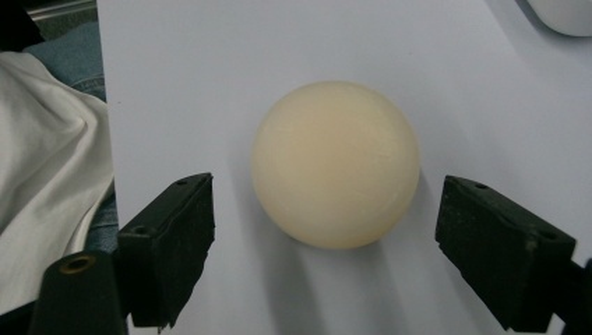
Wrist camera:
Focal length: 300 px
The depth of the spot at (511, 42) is 165 mm.
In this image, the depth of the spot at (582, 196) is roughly 137 mm.
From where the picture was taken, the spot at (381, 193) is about 105 mm away.
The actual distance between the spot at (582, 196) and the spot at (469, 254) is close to 106 mm.
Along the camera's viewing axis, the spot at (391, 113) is 117 mm out.
